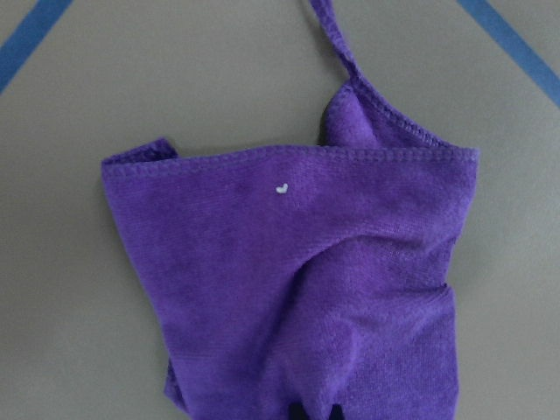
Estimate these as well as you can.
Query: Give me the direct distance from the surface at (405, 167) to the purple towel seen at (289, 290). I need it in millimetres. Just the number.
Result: 70
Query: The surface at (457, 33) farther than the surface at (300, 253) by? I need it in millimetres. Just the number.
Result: 25
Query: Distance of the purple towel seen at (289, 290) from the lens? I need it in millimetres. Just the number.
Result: 166
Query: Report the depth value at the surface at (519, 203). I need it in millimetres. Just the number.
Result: 205
